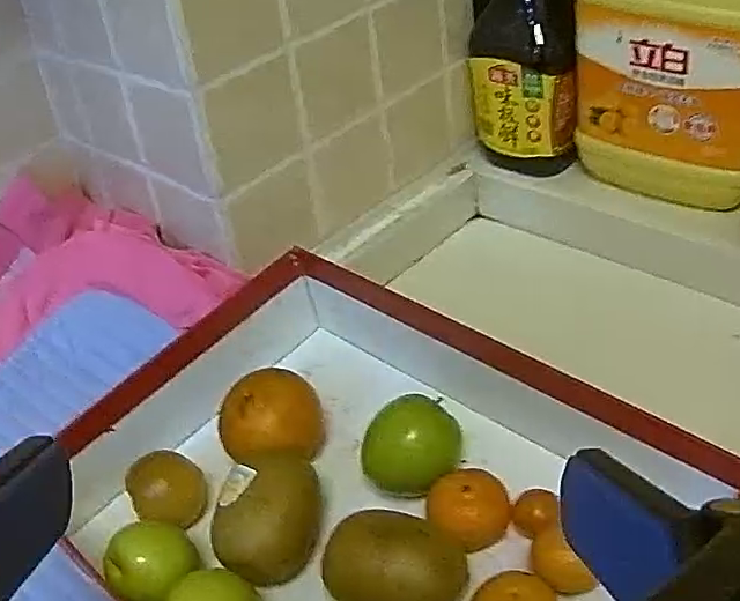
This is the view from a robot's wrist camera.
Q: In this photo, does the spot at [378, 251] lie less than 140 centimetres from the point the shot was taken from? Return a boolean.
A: true
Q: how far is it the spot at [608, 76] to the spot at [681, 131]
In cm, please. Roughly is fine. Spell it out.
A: seven centimetres
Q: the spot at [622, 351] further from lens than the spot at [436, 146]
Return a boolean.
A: false
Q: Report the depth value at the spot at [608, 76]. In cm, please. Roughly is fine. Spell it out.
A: sixty centimetres
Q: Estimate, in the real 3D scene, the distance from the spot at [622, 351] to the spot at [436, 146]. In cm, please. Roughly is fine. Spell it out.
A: twenty-two centimetres
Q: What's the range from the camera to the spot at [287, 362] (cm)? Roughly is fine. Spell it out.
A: fifty-five centimetres
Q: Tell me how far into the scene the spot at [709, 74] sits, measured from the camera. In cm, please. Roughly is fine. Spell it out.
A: fifty-five centimetres
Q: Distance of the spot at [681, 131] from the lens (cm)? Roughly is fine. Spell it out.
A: fifty-nine centimetres
